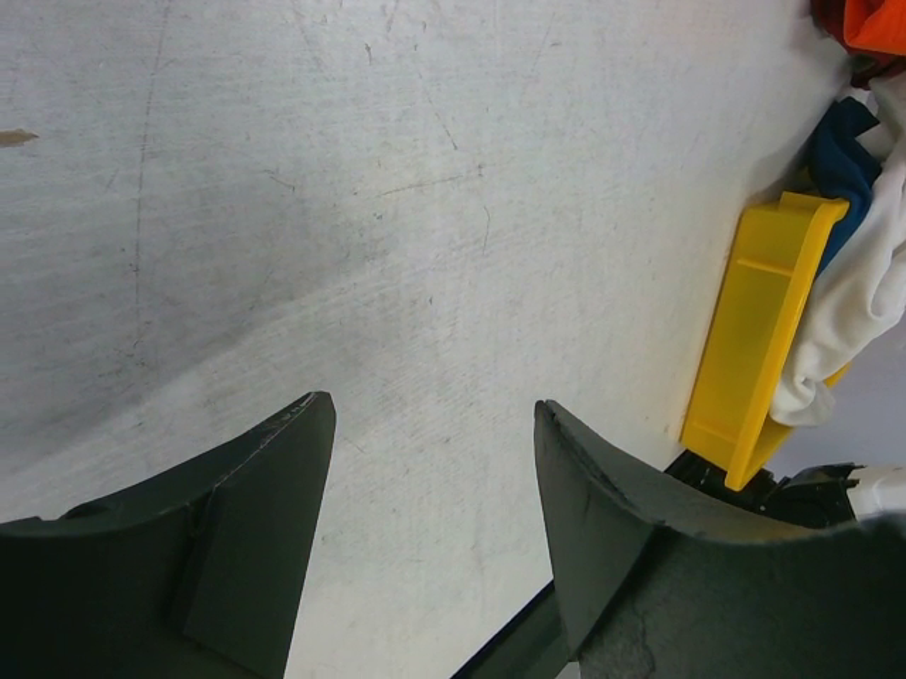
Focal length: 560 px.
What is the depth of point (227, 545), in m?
0.08
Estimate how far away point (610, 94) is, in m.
0.25
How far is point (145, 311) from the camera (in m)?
0.15
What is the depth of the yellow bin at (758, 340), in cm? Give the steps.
Actual size ≈ 23.5 cm
Opposite edges: (725, 471), (798, 194)
Size in pixels = √((798 − 725)² + (471 − 194)²) = 286 px
Depth = focal length × actual size / size in pixels = 560 × 23.5 / 286 = 46.0 cm
